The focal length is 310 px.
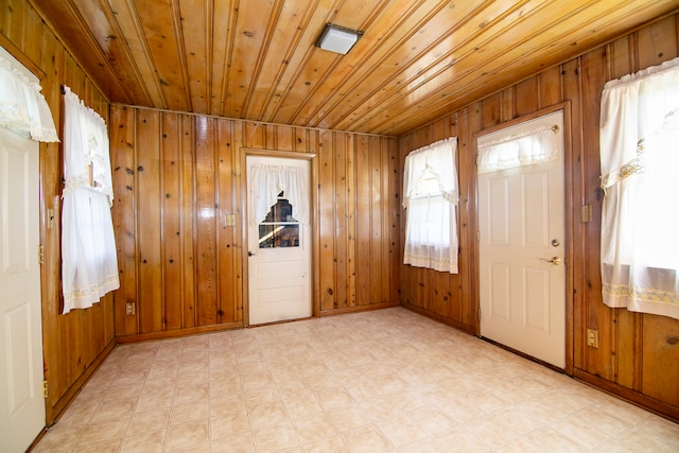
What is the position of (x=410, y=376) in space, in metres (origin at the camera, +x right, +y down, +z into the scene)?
(0.60, 1.27, 2.63)

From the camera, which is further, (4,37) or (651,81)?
(651,81)

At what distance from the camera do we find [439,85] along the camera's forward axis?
303cm

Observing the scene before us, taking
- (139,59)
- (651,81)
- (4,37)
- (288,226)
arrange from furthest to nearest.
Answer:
(288,226) > (139,59) > (651,81) > (4,37)

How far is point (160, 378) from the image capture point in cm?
266

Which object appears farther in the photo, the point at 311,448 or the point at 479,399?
the point at 479,399

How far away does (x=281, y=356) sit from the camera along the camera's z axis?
3.06 meters

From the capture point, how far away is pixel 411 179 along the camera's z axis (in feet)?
14.6

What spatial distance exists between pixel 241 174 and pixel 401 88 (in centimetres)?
216

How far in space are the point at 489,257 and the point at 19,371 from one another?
381 centimetres

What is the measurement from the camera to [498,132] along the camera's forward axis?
10.5ft

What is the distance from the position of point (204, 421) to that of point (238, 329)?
6.05ft

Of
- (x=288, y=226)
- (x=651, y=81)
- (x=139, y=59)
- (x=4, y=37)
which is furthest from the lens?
(x=288, y=226)

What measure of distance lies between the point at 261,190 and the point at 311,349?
208 cm

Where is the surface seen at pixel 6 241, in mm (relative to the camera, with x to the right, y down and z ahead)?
(-1778, 79, 1655)

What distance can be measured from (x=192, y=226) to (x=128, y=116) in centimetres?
138

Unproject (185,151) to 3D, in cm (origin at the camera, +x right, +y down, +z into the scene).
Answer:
(-184, -90, 369)

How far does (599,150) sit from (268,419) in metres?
3.10

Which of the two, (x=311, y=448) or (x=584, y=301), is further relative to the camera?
(x=584, y=301)

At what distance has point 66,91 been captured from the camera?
2244mm

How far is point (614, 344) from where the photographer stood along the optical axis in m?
2.30

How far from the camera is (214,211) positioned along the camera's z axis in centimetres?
381

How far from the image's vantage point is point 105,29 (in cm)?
208
